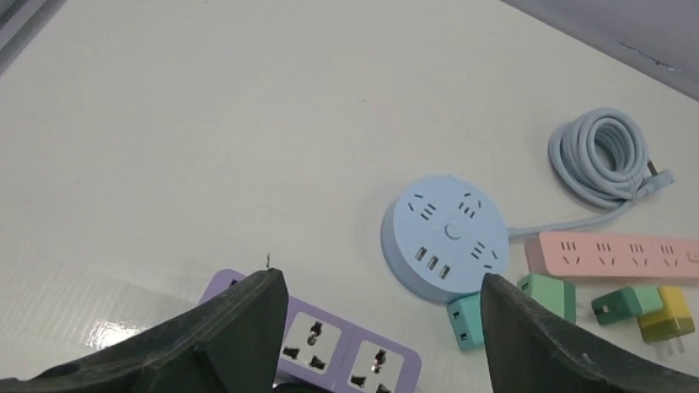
Q: Mirror the photo across its vertical centre line. From the plug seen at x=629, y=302, which way is the round blue socket now, right or left? Return JSON.
A: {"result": "right"}
Q: After a horizontal mirror of the image, is the round blue socket found to the left or right of the plug? Return JSON.
A: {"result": "right"}
Q: A graduated filter darkens the photo progressively toward its bottom edge. Which of the round blue socket or the plug gets darkened more? Return JSON.
A: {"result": "the plug"}
